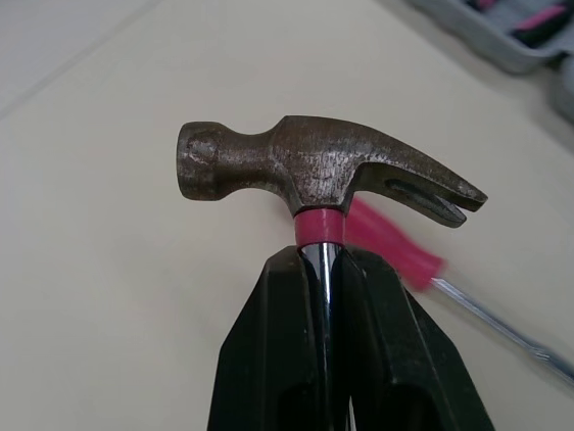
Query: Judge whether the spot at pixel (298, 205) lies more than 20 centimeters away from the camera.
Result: Nope.
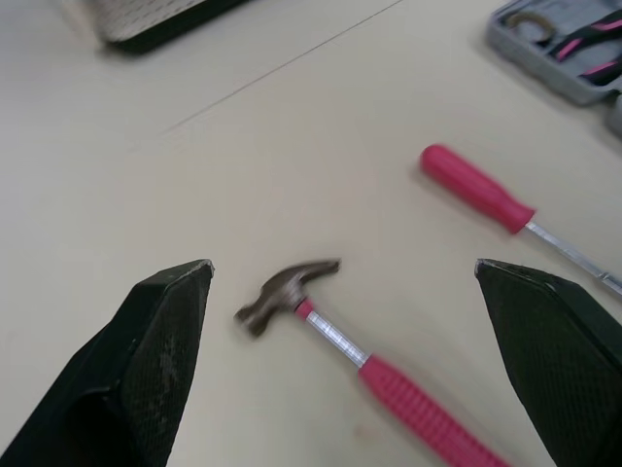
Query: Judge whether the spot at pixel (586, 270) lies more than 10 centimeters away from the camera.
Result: Yep.
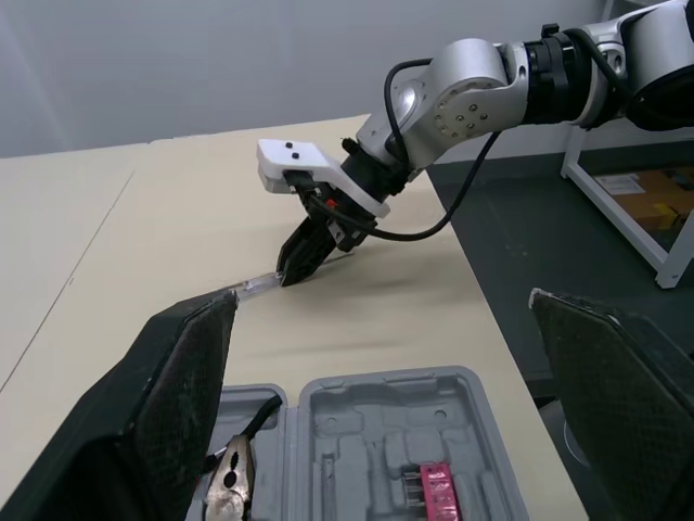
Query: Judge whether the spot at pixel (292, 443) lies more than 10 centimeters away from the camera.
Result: Yep.
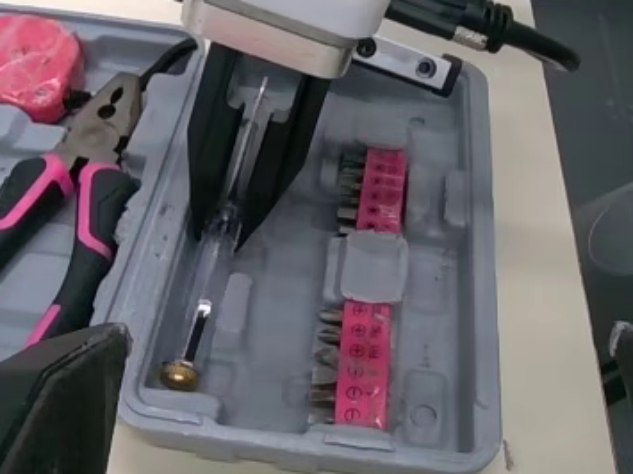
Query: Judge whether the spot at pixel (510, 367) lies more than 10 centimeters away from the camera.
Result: Yep.
